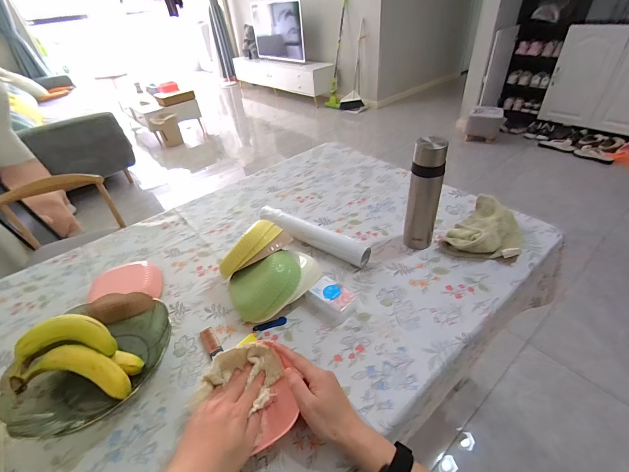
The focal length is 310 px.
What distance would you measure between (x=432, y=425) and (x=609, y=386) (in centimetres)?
70.1

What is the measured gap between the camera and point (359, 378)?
1.565 ft

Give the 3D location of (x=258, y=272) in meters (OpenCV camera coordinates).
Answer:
(-0.102, 0.067, 0.559)

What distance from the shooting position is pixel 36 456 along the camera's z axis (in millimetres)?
429

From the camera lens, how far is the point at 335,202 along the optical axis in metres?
0.87

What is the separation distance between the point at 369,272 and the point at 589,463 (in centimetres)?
94.1

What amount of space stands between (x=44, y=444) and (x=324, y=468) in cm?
40.0

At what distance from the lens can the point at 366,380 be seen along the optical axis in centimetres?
47.3

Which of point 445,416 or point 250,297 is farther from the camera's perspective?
point 445,416

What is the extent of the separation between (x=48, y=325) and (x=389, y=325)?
55.8 cm

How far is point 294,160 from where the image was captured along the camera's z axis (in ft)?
3.70

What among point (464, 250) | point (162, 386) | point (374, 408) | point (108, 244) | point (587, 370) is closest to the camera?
point (374, 408)

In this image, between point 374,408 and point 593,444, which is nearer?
point 374,408

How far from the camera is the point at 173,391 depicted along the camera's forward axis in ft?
1.59

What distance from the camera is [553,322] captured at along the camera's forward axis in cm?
126.5

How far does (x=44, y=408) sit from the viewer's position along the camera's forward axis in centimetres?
47.3

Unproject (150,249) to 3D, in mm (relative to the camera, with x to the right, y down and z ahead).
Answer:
(-419, 33, 780)

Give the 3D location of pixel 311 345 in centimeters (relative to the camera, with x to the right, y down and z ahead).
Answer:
(-0.6, 18.8, 52.5)

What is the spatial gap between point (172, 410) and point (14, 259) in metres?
1.69

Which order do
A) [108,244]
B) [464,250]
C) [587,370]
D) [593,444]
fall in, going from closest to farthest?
[464,250], [108,244], [593,444], [587,370]

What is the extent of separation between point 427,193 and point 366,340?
1.036ft

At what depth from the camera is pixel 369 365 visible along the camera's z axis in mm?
492

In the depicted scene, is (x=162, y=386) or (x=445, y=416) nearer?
(x=162, y=386)
